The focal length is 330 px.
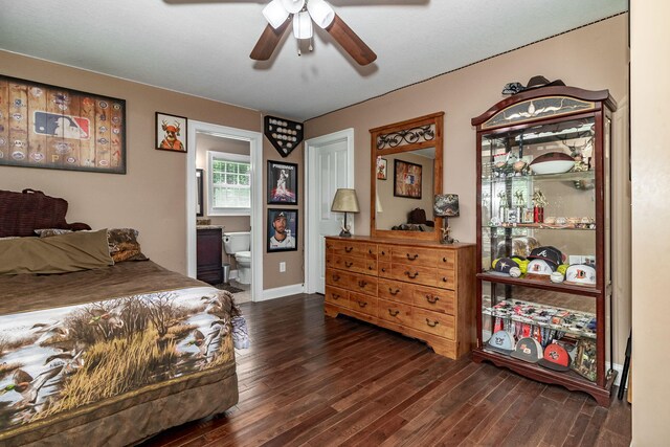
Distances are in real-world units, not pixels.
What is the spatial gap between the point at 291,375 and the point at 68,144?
287 cm

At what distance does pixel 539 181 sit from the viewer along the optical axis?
2443mm

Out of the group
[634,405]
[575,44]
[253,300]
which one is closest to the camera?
[634,405]

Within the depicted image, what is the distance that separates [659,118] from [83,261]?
3.26m

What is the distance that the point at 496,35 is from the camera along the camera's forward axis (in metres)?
2.44

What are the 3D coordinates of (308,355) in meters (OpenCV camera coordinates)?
(-0.22, 1.08, 2.67)

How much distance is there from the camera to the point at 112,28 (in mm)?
2361

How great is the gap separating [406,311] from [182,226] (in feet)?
8.53

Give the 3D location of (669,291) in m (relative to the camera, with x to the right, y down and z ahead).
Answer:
(1.09, 0.22, 1.06)

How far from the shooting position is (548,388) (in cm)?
216

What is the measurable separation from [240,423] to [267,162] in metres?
3.24

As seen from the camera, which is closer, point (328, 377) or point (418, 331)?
point (328, 377)

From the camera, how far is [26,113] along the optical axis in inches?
110

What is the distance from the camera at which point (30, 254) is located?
2.24 metres

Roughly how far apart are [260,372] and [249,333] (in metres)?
0.82

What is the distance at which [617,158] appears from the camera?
7.17 feet

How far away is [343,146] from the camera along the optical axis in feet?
14.1

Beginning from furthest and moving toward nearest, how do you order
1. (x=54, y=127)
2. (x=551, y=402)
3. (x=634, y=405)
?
(x=54, y=127)
(x=551, y=402)
(x=634, y=405)

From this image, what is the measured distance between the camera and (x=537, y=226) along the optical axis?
2.41 metres

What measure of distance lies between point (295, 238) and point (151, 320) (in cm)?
317

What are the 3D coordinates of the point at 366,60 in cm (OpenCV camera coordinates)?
(21, -107, 213)

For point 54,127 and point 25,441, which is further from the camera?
point 54,127

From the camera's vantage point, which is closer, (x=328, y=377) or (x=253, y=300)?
(x=328, y=377)
